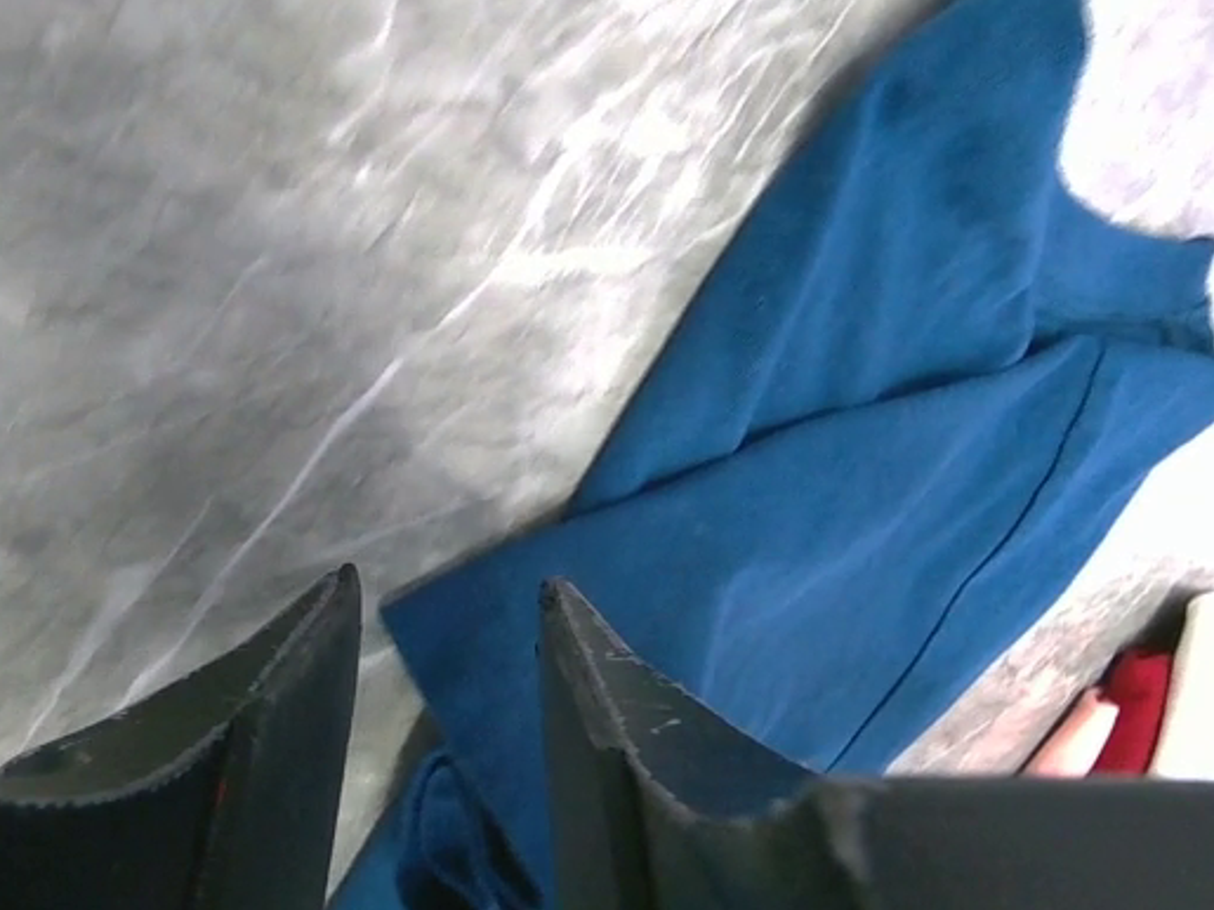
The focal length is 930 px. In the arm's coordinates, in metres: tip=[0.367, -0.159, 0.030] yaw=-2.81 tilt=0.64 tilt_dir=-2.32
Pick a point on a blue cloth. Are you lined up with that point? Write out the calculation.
Blue cloth: at (925, 376)
Spot straight below the gripper: (394, 538)
Offset right in the image ≈ 0.131 m
Offset up in the image ≈ 0.002 m
Image right, in the arm's axes = (cos(yaw), sin(yaw)) = (cos(-2.81), sin(-2.81)) = (-0.946, -0.326)
Image up, in the arm's axes = (-sin(yaw), cos(yaw)) = (0.326, -0.946)
Move = offset right × image right + offset up × image up = 0.131 × (-0.946, -0.326) + 0.002 × (0.326, -0.946) = (-0.123, -0.045) m
Goal = tip + move = (0.367, -0.159) + (-0.123, -0.045) = (0.244, -0.204) m
Length of the move = √((-0.123)² + (-0.045)²) = 0.131 m
Lined up (within 0.02 m)? 0.131 ≥ 0.02, so no
